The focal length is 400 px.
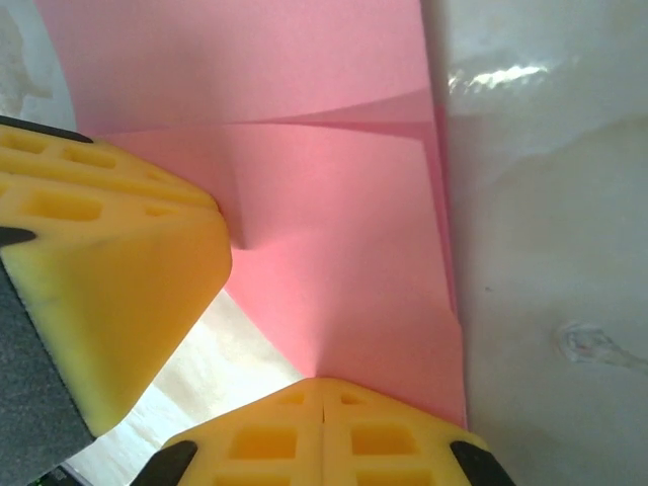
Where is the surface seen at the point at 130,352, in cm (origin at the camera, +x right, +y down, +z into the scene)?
(-3.0, 1.7, 6.2)

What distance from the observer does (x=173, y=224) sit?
0.221 ft

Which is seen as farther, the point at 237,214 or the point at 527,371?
the point at 237,214

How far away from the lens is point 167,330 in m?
0.07

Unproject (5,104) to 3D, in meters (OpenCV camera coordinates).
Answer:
(-0.101, -0.045, 0.125)

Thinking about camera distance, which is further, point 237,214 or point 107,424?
point 237,214

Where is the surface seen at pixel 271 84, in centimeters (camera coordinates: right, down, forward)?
(-0.9, -2.7, 6.6)

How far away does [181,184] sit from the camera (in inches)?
3.34

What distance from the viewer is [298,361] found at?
9.2 centimetres

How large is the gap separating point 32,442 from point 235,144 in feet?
0.19

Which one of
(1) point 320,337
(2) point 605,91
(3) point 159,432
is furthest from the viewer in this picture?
(3) point 159,432

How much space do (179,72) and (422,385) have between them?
0.07m

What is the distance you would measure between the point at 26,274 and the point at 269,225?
41mm

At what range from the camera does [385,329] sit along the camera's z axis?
2.89 inches

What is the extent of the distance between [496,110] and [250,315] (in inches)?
2.76

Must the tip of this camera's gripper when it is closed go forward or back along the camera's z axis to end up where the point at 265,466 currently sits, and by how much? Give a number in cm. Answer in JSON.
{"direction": "back", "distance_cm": 3.6}

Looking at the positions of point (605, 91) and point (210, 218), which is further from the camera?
point (210, 218)

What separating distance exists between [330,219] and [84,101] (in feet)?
0.24

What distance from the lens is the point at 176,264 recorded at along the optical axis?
6.8 cm

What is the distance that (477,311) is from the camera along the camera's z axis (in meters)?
0.06

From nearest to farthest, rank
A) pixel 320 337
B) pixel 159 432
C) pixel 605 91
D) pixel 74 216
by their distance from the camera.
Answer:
1. pixel 605 91
2. pixel 74 216
3. pixel 320 337
4. pixel 159 432

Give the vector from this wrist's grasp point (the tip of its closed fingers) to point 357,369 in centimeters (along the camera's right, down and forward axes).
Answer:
(0.6, -1.0, -1.2)

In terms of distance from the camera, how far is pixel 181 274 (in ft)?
0.23

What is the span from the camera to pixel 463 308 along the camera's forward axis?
63 millimetres

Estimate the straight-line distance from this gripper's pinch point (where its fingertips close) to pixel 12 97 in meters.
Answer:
0.13

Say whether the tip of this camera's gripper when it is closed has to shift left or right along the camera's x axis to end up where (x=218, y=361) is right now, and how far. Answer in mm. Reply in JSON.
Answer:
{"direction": "left", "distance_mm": 31}

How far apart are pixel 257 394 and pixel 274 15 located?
0.300 feet
